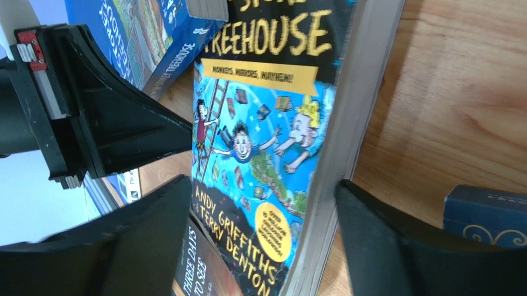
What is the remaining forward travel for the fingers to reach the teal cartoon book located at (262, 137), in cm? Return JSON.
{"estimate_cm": 2.5}
